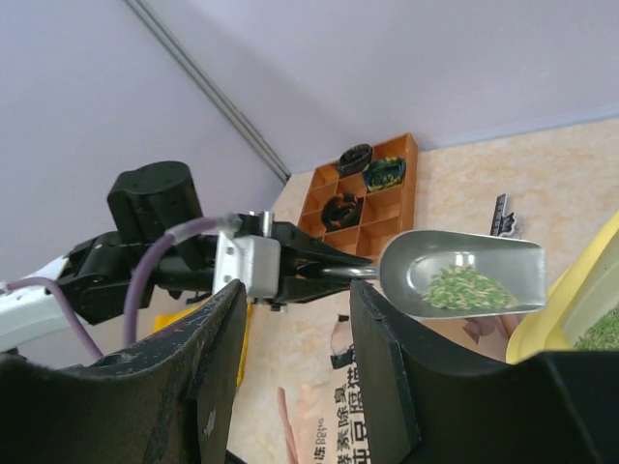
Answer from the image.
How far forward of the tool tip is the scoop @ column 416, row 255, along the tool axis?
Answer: Around 0.143 metres.
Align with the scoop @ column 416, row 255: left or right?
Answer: Right.
